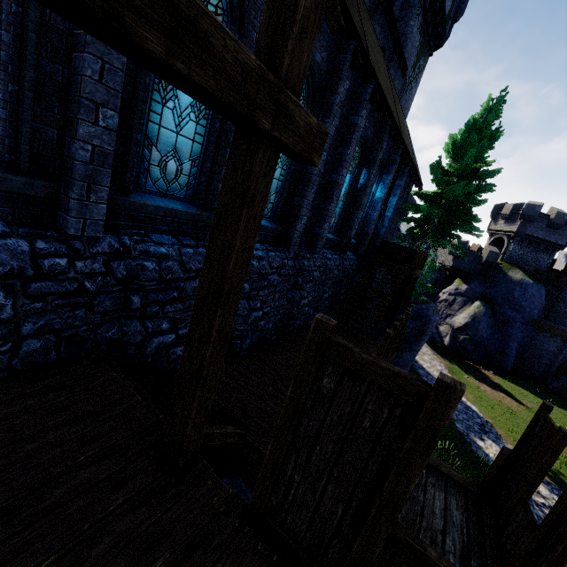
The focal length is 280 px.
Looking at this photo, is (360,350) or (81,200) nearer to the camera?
(360,350)

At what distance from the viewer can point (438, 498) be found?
17.3ft

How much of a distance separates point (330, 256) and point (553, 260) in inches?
1499

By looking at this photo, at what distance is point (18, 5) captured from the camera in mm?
3010

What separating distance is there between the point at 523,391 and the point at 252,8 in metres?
33.2

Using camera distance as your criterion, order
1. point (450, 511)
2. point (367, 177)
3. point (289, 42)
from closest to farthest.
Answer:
1. point (289, 42)
2. point (450, 511)
3. point (367, 177)

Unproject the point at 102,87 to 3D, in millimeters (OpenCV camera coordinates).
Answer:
(-2245, -2432, 3514)

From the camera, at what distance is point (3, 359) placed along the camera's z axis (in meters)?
3.49

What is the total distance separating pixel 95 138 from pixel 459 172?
2138 centimetres

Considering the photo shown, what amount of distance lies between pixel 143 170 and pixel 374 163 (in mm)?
10284

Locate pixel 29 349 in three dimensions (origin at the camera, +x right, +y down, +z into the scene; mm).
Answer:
(-3305, 859, 3691)

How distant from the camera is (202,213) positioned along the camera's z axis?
5.88m

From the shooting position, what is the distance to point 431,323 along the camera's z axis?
60.0 ft

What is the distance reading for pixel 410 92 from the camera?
2227cm

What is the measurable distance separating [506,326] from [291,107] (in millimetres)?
36931

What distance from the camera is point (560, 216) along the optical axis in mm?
30672

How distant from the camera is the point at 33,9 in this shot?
3.04 metres

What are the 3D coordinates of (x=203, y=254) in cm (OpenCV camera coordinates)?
(-166, -60, 588)

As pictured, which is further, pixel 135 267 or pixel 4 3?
pixel 135 267

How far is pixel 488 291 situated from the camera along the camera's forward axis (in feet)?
104

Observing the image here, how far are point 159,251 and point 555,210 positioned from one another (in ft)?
136

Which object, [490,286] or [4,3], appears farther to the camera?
[490,286]

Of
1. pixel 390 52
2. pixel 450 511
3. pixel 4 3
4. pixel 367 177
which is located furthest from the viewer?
pixel 390 52
